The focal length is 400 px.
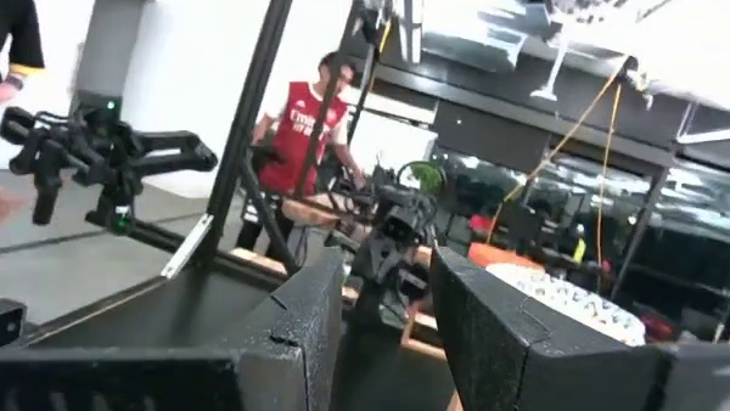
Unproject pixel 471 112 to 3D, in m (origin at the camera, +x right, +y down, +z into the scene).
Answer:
(1.083, -0.950, 4.056)

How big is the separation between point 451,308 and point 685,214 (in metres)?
4.898

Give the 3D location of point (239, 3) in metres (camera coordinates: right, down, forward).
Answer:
(-1.302, -2.093, 4.031)

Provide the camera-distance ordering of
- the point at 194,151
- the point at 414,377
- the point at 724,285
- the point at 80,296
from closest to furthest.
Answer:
1. the point at 414,377
2. the point at 194,151
3. the point at 80,296
4. the point at 724,285

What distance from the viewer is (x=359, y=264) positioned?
0.625m

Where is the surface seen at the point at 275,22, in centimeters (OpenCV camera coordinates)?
(-19.5, -39.8, 85.2)

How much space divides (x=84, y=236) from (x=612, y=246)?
182.91 inches

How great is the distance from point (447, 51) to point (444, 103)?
0.560 m

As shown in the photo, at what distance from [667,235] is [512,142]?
1732 mm

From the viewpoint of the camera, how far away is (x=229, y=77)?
405.7cm

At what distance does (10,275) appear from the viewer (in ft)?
6.787

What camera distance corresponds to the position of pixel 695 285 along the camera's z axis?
3.839 metres

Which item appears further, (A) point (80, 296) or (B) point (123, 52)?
(B) point (123, 52)

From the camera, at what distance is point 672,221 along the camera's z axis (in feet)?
12.763

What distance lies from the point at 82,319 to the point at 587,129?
4.429 meters

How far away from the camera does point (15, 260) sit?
2233 mm

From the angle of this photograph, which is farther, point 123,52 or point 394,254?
point 123,52

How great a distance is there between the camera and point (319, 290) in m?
0.078

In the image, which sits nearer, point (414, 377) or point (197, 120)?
point (414, 377)

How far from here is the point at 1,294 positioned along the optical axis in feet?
6.187

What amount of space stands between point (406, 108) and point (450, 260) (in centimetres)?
419.9

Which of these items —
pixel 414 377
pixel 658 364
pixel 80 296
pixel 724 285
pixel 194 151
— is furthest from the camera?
pixel 724 285

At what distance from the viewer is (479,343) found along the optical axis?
2.95 inches
